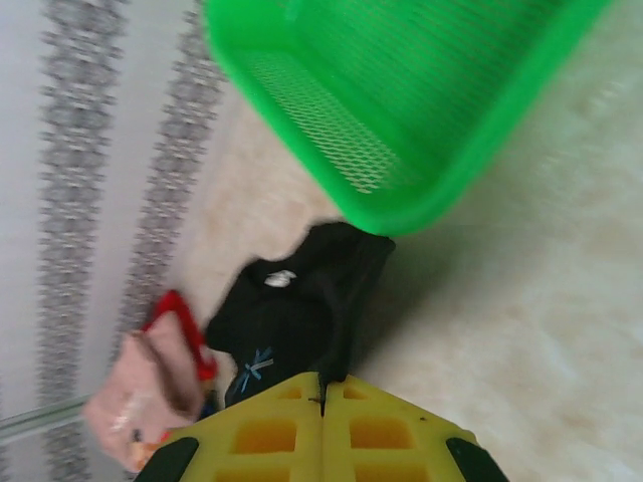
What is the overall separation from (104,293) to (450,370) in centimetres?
63.2

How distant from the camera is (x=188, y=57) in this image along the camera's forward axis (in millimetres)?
484

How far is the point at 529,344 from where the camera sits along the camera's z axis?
29.3cm

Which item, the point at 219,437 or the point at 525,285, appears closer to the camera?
the point at 219,437

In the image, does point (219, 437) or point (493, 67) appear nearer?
point (219, 437)

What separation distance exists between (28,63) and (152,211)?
10.46 inches

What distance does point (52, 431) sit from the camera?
2.884 feet

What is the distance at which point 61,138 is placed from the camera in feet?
1.570

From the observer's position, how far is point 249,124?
0.559 meters

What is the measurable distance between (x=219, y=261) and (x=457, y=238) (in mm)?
437

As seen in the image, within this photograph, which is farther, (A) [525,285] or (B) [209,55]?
(B) [209,55]

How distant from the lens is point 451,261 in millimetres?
337

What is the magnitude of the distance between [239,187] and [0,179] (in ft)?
0.962

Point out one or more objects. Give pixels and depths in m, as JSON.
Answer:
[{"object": "black cloth t-shirt", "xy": [301, 311], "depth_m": 0.405}, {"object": "small white tag", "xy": [279, 277], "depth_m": 0.432}]

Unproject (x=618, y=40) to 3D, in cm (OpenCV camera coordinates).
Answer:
(18.1, -12.5, 23.9)

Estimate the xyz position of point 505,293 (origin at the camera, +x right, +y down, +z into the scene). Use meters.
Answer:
(0.142, 0.037, 0.304)

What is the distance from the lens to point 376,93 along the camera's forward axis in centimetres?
37.8

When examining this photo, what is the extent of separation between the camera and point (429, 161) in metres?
0.338
